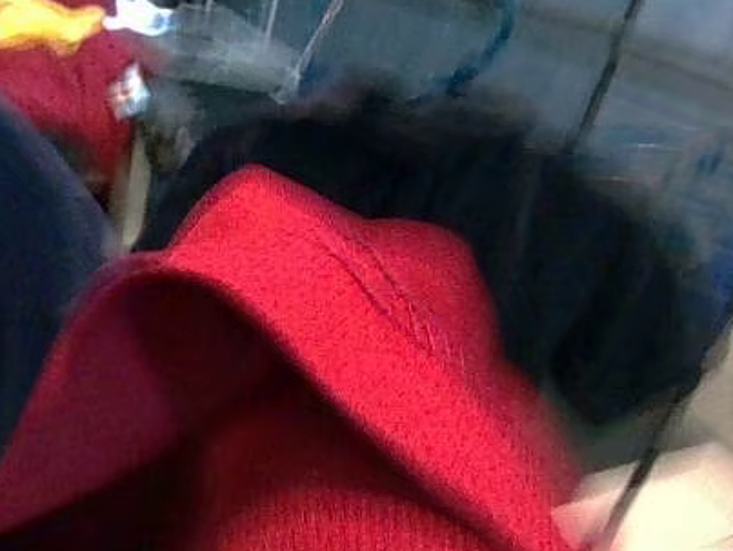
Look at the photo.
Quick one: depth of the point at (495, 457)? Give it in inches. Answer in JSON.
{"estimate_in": 3.5}

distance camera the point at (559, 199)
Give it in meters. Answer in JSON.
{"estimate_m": 0.518}

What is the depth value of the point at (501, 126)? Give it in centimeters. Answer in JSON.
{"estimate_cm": 49.4}

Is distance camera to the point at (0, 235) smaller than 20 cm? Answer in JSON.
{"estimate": false}

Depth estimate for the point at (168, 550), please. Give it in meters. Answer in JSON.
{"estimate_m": 0.112}

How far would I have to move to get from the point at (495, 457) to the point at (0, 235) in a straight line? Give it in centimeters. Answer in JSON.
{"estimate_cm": 31.4}

